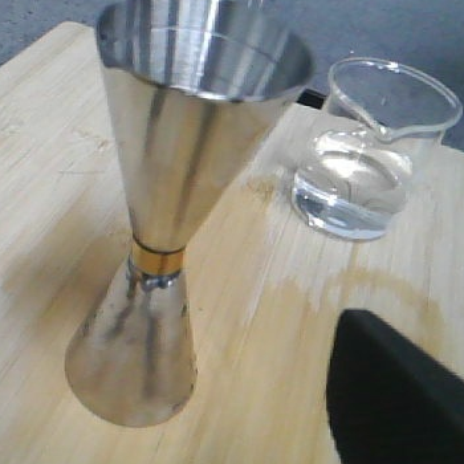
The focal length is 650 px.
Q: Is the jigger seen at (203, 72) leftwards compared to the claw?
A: No.
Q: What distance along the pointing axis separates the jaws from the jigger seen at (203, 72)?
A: Roughly 2.2 inches.
